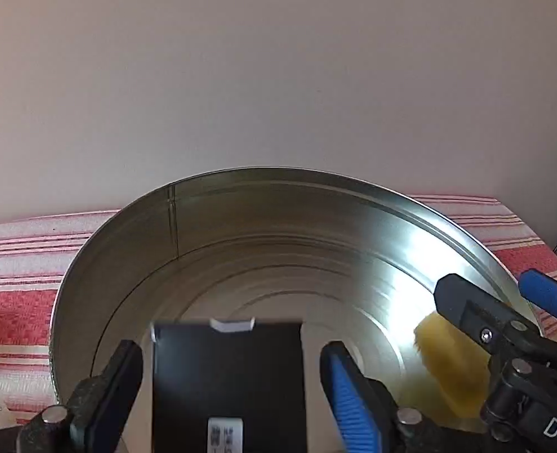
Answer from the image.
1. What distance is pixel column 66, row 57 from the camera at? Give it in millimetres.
Roughly 223 millimetres.
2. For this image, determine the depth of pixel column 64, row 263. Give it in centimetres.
Roughly 23 centimetres.
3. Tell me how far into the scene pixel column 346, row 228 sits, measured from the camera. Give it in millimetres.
Roughly 284 millimetres.
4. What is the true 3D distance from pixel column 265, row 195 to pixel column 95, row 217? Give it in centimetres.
Roughly 16 centimetres.
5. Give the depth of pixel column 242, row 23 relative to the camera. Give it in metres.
Roughly 0.26 metres.
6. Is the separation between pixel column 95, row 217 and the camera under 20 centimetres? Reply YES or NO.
NO.
